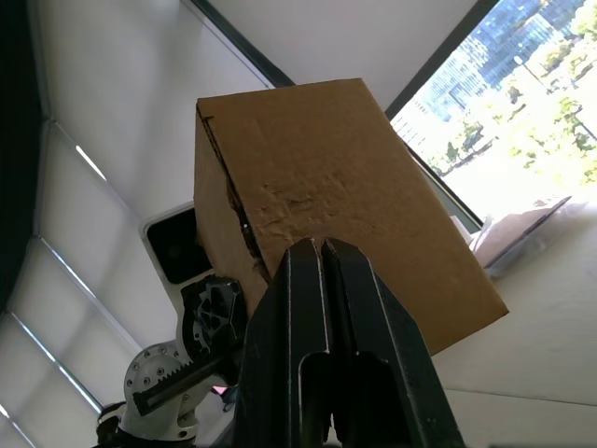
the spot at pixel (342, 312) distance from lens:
70 millimetres
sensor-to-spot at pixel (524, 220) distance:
544 millimetres
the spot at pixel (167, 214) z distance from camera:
224 millimetres
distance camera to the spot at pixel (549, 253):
451 millimetres
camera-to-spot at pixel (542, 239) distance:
508 millimetres
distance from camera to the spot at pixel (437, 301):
111 millimetres
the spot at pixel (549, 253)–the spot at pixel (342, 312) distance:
491 millimetres
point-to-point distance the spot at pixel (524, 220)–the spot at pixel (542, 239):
45 millimetres
